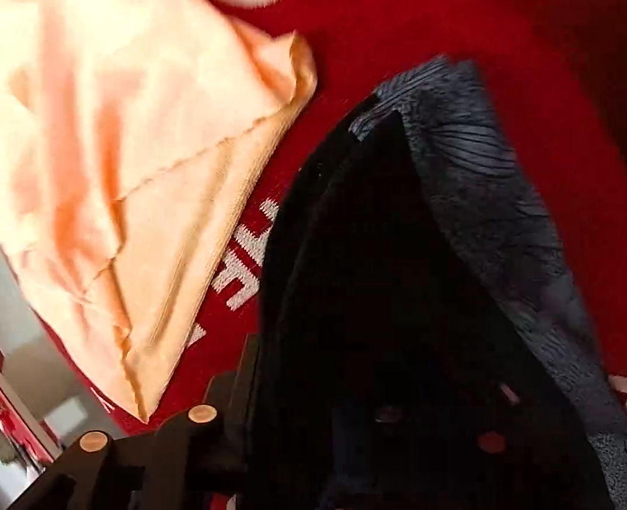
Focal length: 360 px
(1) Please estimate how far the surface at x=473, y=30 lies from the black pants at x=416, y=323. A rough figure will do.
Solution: About 15 centimeters.
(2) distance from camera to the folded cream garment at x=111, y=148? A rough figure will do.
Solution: Around 19 centimeters.
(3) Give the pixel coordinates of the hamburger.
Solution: This photo doesn't show any hamburger.
